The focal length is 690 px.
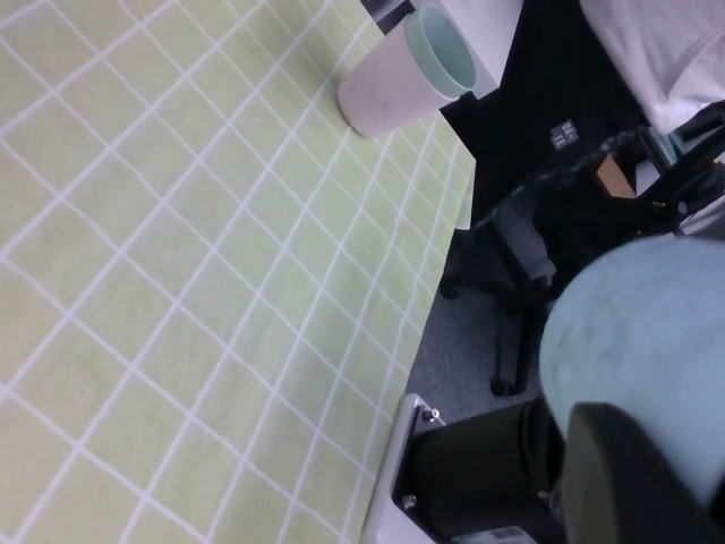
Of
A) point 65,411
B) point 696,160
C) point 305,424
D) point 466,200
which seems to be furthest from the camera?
point 696,160

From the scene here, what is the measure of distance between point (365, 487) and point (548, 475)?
11.3 centimetres

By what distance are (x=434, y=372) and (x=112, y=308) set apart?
61.48 inches

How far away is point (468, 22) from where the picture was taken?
0.822 meters

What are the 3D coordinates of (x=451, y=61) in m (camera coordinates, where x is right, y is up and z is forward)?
(0.066, 0.166, 0.528)

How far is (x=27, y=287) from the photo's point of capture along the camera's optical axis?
11.71 inches

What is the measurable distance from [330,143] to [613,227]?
5.103 feet

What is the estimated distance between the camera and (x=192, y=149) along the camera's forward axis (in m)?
0.400

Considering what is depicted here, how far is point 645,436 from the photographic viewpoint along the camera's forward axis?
9.9 centimetres

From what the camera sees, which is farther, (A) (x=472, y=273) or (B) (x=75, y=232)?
(A) (x=472, y=273)

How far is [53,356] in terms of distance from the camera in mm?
297

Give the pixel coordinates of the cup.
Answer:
(647, 341)

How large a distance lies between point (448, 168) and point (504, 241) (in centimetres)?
166.7

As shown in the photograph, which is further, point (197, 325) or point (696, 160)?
point (696, 160)

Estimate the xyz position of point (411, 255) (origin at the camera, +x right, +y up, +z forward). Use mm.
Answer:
(38, 19, 552)

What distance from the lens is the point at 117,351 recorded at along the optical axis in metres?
0.320

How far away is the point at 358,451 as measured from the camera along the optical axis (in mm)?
428

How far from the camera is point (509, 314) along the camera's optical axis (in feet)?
7.493
